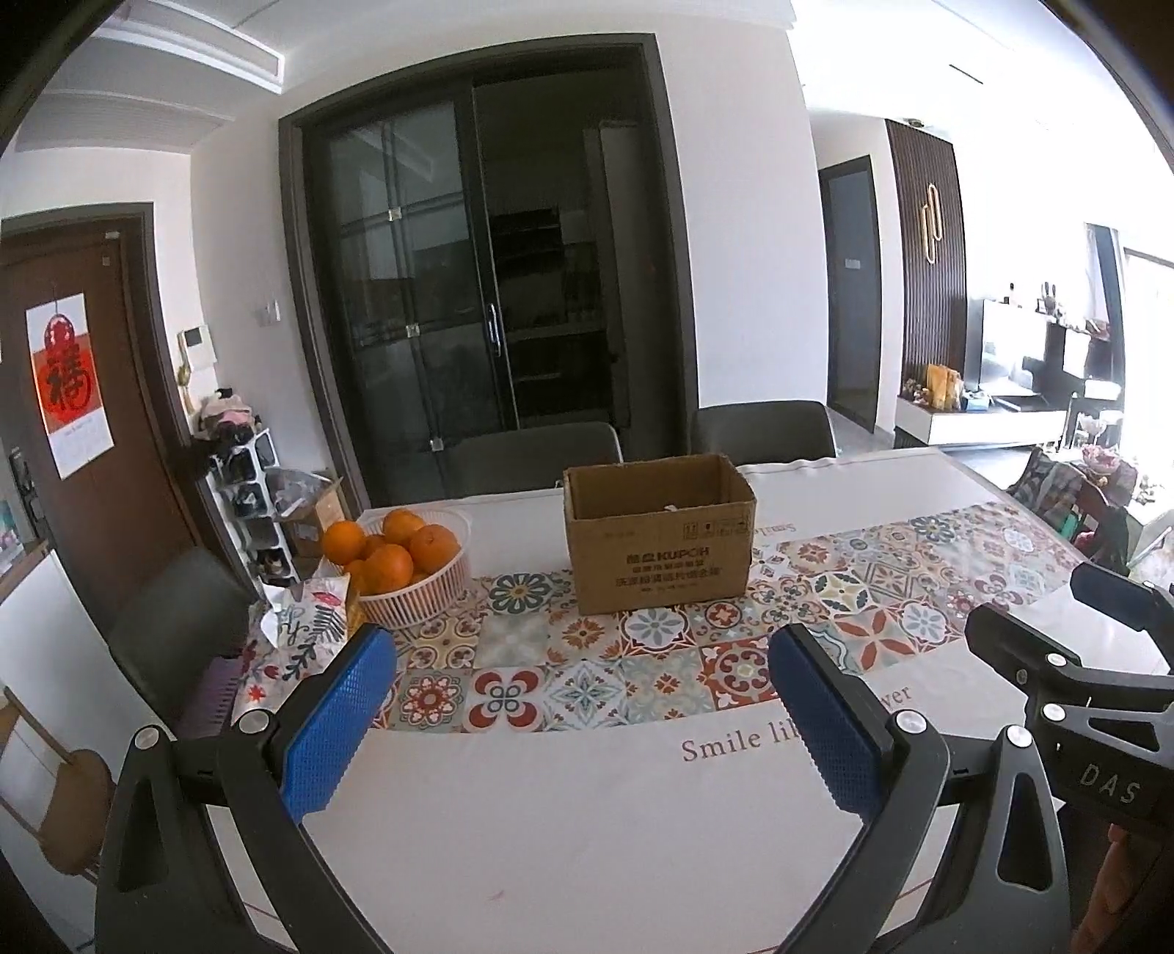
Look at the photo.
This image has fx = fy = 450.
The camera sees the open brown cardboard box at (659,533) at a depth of 53.4 cm.
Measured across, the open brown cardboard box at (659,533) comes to 23.3 cm.
